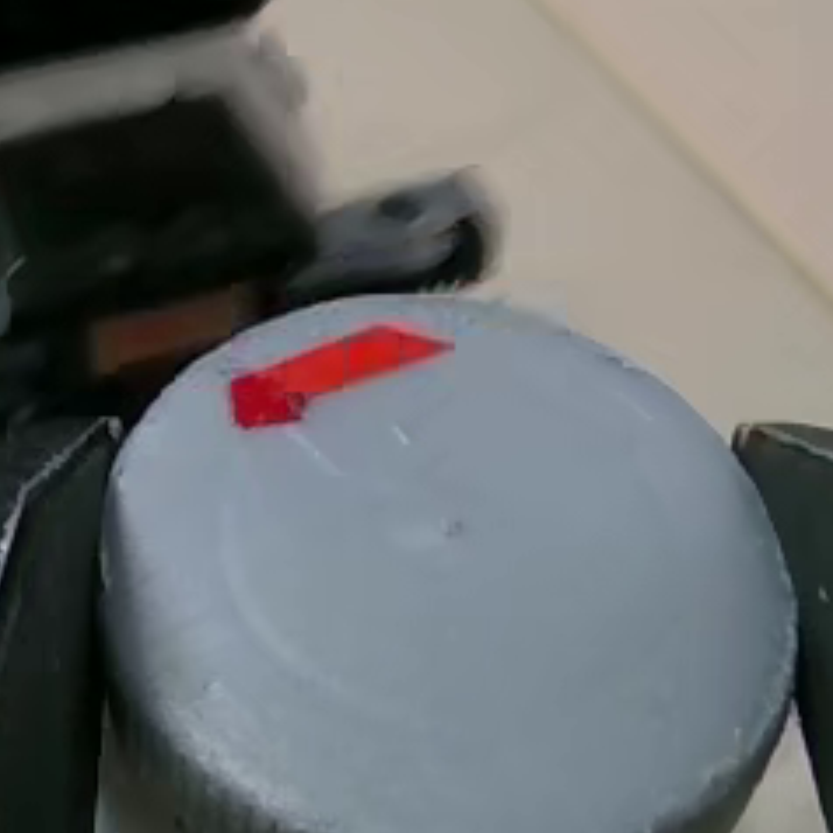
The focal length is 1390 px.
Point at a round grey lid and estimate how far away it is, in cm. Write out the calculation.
Position in the image: (449, 617)
Opposite edges: (106, 624), (792, 624)
Size in pixels = 792 - 106 = 686 px
Physical size ~ 4.4 cm
Distance from the camera = focal length * physical size / size in pixels = 1390 * 4.4 / 686 = 8.9 cm
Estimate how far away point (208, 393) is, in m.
0.101
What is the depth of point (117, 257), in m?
0.147
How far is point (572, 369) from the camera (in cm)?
10.5
